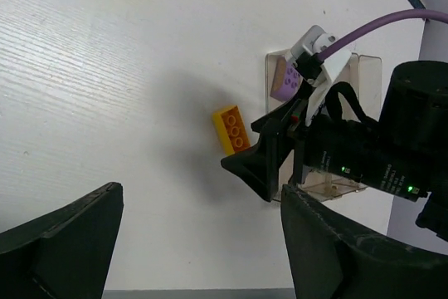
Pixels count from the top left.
| Euclidean distance to the orange brick near [232, 128] from fingertips | 291mm |
